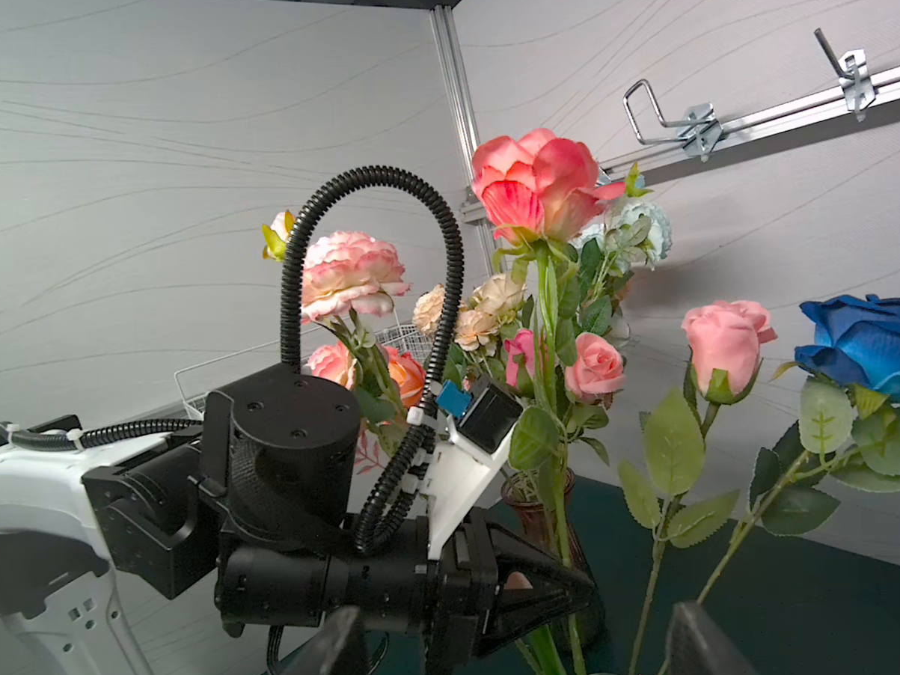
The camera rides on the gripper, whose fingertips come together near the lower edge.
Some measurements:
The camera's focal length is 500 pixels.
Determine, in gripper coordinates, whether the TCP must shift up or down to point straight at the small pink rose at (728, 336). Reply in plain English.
For pointing at the small pink rose at (728, 336), the required vertical shift in the tool frame is down.
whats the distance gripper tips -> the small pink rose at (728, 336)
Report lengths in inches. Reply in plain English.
Measured at the fingertips, my distance to the small pink rose at (728, 336) is 10.2 inches.
